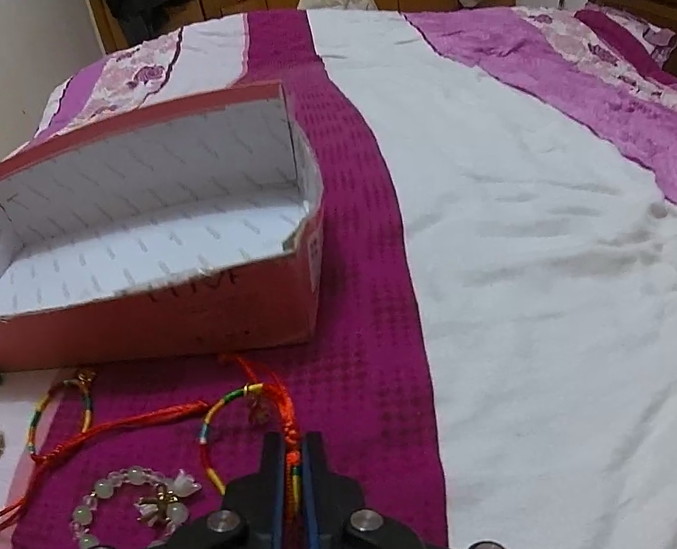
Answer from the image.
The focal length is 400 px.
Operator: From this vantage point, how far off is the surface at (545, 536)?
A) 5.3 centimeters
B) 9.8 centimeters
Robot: B
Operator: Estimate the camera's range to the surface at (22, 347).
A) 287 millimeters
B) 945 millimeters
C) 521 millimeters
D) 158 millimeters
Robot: D
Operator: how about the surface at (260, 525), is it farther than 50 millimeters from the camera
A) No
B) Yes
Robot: B
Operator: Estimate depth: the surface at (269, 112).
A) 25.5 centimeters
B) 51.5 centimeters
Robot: A
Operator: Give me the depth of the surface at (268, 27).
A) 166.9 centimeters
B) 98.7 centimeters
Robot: B
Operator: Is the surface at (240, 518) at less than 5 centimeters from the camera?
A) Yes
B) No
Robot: B
